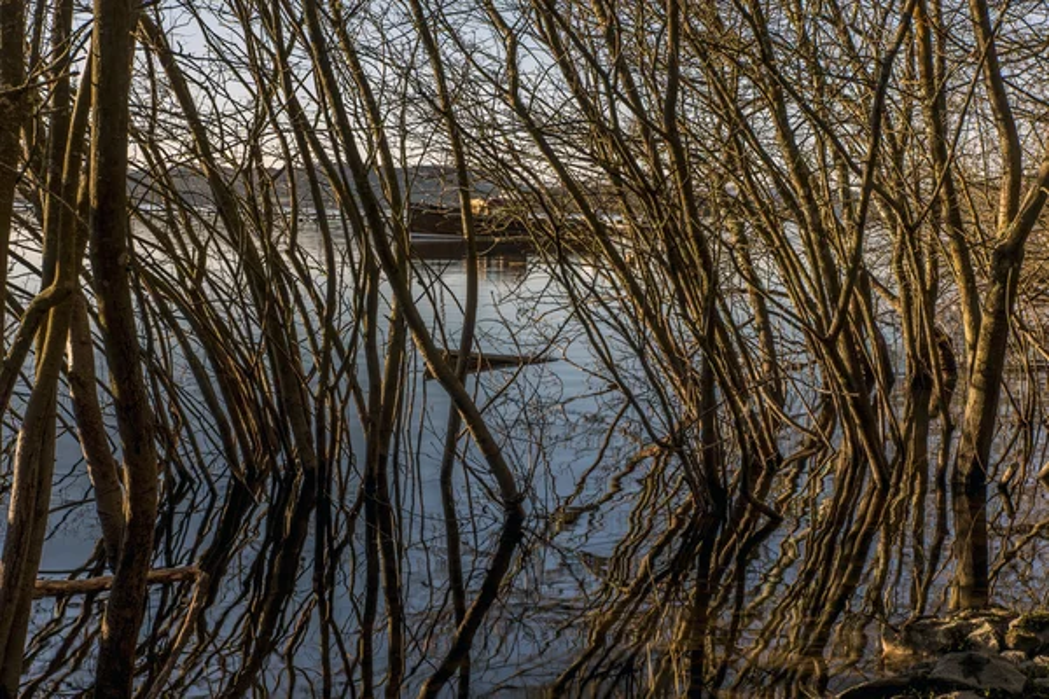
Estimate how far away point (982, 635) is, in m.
4.88
